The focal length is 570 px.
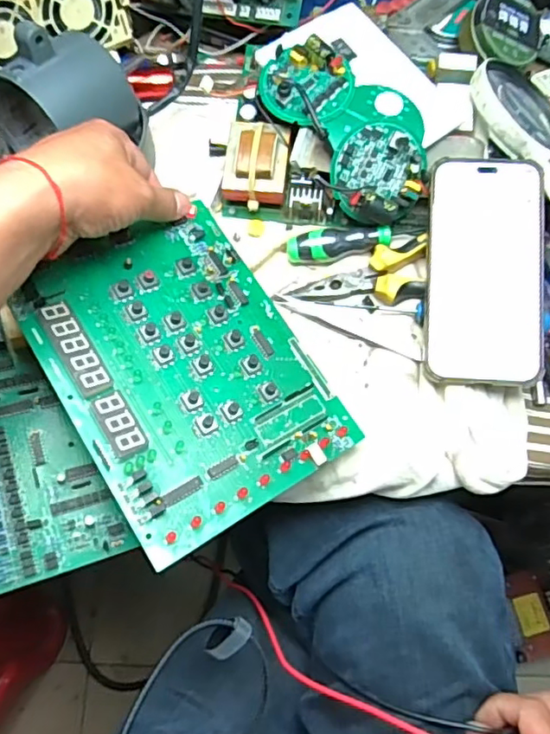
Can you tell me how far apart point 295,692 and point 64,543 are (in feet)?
0.776

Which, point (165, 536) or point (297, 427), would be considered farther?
point (297, 427)

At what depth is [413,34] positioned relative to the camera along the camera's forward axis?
0.479 meters

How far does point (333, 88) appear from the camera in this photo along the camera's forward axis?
427 mm

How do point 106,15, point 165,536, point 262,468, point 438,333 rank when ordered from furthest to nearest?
1. point 106,15
2. point 438,333
3. point 262,468
4. point 165,536

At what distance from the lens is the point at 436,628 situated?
37.5 centimetres

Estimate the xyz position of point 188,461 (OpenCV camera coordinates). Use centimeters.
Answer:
(-5.2, 5.7, 34.3)

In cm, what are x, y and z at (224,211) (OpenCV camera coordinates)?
(-4.1, -12.4, 45.7)

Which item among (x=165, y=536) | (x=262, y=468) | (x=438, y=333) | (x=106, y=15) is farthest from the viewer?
(x=106, y=15)

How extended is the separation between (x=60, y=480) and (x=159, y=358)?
0.339 feet

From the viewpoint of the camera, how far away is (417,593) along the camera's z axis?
0.381m

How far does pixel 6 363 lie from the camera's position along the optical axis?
386 mm

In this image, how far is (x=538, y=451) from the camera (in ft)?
1.351

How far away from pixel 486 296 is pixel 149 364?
0.236m

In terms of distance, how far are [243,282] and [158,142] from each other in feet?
0.514

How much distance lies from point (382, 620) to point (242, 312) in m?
0.233

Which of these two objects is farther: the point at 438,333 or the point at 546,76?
the point at 546,76

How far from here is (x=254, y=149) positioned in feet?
1.398

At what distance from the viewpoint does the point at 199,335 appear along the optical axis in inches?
14.98

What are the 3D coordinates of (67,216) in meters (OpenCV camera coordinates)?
(-0.113, -0.082, 0.310)

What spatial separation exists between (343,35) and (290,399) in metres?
0.290

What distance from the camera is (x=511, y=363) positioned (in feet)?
1.275

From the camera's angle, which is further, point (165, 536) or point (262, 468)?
point (262, 468)
